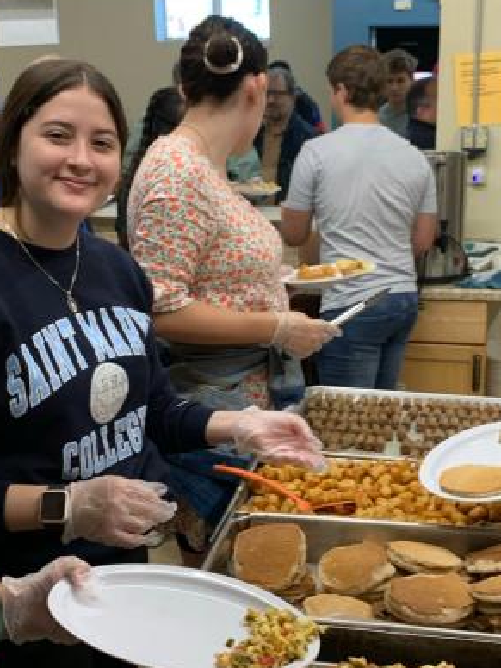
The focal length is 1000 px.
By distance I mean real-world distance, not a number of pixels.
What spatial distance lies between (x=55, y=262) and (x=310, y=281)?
1466 millimetres

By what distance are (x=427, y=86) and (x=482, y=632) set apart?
3.31 meters

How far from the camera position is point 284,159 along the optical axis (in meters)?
4.49

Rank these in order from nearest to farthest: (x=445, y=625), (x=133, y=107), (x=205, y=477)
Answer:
(x=445, y=625)
(x=205, y=477)
(x=133, y=107)

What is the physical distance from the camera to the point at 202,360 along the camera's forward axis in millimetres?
2244

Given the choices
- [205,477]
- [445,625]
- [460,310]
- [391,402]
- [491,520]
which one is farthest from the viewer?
[460,310]

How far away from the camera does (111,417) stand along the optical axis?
1622 millimetres

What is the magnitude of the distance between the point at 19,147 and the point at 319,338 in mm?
883

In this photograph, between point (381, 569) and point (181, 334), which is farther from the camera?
point (181, 334)

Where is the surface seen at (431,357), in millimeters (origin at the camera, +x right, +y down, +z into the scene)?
(727, 93, 3975)

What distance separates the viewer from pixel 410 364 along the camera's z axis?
401 cm

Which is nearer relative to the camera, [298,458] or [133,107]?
[298,458]

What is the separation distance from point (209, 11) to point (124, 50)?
42 centimetres

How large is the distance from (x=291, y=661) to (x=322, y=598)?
22 cm

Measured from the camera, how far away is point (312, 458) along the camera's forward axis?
5.93 feet

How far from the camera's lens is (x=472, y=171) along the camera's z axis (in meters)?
4.29

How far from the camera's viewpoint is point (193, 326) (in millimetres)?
2077

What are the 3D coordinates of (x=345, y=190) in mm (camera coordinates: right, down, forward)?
(330, -498, 3457)

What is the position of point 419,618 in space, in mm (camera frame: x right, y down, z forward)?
(232, 391, 1356)

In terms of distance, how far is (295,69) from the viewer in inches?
177

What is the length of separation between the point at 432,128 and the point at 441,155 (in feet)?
1.42

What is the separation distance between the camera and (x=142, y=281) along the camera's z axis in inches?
70.6

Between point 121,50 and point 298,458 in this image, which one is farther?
point 121,50
